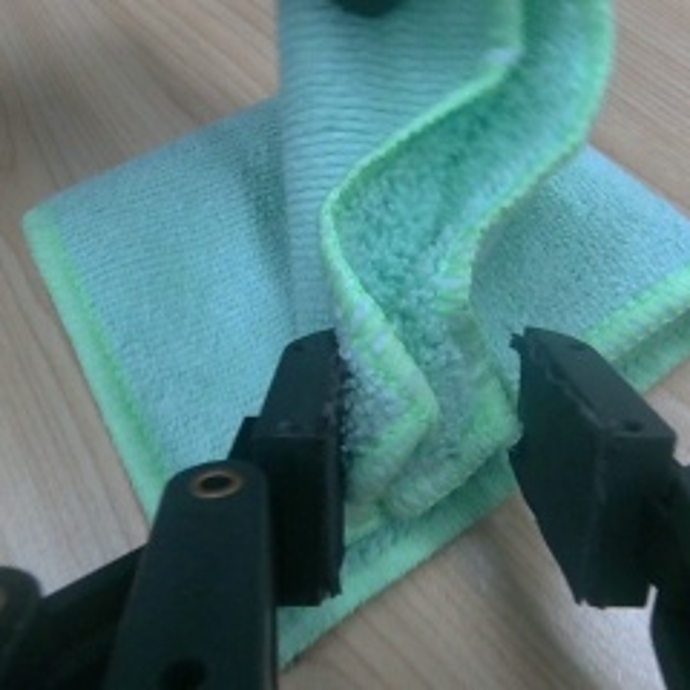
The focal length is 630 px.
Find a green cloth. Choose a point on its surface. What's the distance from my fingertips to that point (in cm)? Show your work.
Where the fingertips would meet: at (427, 381), depth: about 11.2 cm
Green cloth: at (389, 208), depth: about 9.5 cm
Forward = object depth - fingertip depth = 9.5 - 11.2 = -1.7 cm
Right of the fingertips: about -0.7 cm
Down from the fingertips: about -2.7 cm
Straight-line distance = sqrt(forward^2 + right^2 + down^2) = sqrt((-1.7)^2 + (-0.7)^2 + (-2.7)^2) = 3.3 cm
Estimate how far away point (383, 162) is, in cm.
9.4
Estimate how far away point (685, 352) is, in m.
0.130
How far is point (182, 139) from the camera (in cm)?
16.0
